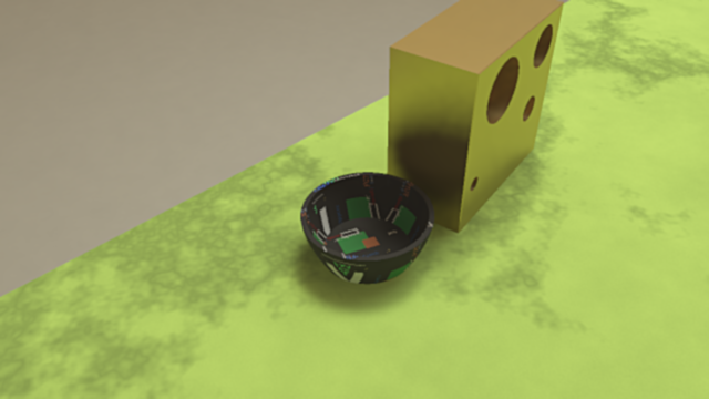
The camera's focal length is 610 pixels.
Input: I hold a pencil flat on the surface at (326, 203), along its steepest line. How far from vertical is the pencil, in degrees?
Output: 17 degrees.
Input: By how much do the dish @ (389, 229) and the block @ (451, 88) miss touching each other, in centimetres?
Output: 0.5 cm.
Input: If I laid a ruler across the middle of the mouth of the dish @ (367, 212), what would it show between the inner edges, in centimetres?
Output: 6.8 cm.
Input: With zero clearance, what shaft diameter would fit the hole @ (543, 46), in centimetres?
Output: 2.6 cm.
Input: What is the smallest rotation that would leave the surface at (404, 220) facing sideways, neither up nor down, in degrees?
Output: 24 degrees.
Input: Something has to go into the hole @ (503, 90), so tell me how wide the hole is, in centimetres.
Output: 3.8 cm.
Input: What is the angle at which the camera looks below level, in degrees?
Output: 40 degrees.
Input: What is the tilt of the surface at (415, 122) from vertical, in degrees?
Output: 0 degrees.
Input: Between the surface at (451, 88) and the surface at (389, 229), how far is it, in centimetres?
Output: 9.7 cm.
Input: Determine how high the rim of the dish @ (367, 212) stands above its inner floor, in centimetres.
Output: 2.6 cm.
